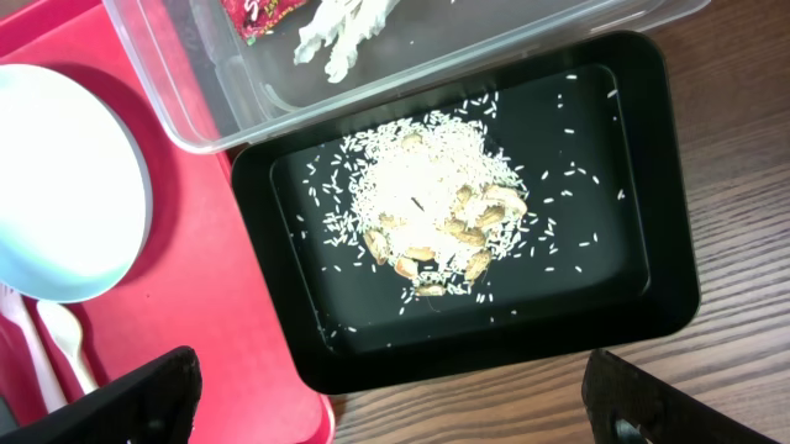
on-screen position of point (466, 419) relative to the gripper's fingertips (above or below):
below
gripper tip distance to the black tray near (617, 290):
24.7 cm
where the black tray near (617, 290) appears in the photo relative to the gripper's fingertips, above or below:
above
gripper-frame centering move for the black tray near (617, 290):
right: 15.9 cm and down: 9.0 cm
